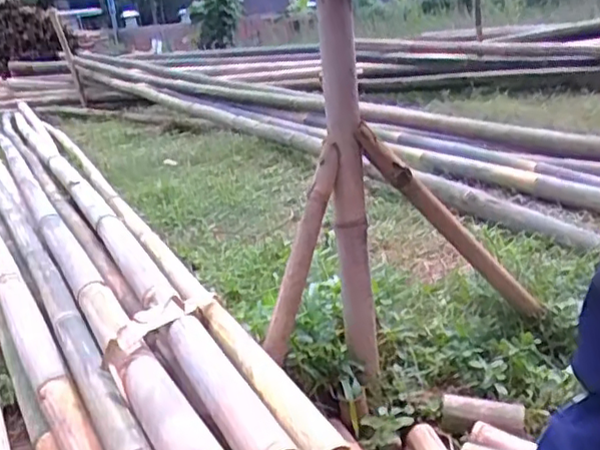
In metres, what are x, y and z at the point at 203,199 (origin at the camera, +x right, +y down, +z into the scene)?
(-0.309, -0.080, 2.037)

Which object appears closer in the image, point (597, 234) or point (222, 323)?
point (222, 323)

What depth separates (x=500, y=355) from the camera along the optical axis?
1.15 metres

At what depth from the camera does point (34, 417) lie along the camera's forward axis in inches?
40.24

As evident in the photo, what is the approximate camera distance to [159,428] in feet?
2.45

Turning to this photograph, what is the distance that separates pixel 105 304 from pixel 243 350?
0.33 meters

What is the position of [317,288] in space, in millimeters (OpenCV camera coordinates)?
(32, 119, 1200)

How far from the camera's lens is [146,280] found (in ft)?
3.59

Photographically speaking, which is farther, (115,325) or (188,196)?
(188,196)

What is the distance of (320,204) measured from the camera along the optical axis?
3.341 feet

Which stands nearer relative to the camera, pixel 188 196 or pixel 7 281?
pixel 7 281

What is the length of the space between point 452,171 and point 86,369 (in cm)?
143.9

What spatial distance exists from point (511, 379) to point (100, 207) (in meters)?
1.04

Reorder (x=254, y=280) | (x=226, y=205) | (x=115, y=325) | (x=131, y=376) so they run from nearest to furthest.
1. (x=131, y=376)
2. (x=115, y=325)
3. (x=254, y=280)
4. (x=226, y=205)

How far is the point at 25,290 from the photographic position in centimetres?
131.2

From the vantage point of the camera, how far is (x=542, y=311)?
1242mm

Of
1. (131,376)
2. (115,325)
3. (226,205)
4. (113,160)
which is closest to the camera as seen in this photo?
(131,376)

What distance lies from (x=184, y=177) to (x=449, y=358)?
1380 mm

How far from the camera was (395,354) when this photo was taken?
1184mm

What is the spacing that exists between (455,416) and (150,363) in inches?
20.01

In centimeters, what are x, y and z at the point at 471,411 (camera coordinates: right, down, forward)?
(28.5, 31.1, 105.8)

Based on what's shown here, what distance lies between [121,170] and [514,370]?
173.7 cm

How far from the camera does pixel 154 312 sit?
958 millimetres
